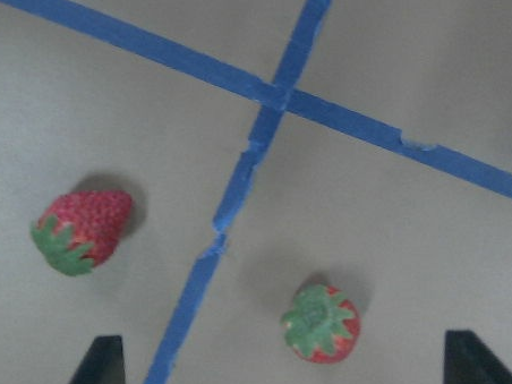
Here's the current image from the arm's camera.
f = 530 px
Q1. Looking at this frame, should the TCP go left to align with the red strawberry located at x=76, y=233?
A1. yep

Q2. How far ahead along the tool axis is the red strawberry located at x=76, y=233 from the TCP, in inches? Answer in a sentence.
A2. Along the gripper's pointing direction, the red strawberry located at x=76, y=233 lies ahead of the fingertips by 1.3 in.

